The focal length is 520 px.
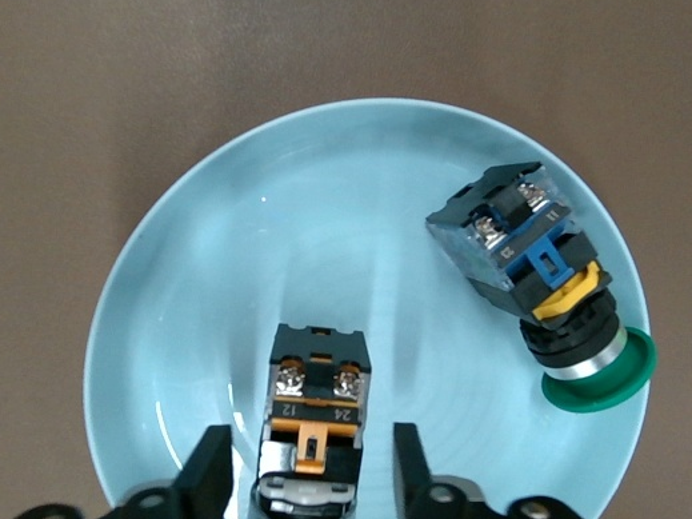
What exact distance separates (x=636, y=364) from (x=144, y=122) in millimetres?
172

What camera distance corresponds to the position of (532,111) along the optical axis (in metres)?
0.176

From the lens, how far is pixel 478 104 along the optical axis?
0.569ft

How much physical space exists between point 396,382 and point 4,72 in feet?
0.524

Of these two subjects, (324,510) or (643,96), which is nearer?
(324,510)

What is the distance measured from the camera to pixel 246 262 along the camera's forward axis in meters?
0.170

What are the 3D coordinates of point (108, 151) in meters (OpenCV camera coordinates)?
(-0.075, -0.034, 0.162)

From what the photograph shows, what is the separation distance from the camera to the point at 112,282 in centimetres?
15.0

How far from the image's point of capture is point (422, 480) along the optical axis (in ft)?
0.406

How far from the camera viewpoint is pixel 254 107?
0.541ft

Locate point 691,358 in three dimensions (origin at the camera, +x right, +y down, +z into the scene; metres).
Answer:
(0.133, 0.038, 0.198)

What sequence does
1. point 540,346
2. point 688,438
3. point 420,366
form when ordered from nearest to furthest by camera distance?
point 540,346 → point 420,366 → point 688,438

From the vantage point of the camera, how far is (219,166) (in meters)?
0.152

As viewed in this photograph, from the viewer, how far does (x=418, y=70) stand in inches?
6.67

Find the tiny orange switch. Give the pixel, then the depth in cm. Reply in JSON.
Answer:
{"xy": [314, 430], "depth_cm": 13.9}

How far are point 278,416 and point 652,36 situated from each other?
0.177m

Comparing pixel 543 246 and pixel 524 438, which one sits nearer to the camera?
pixel 543 246
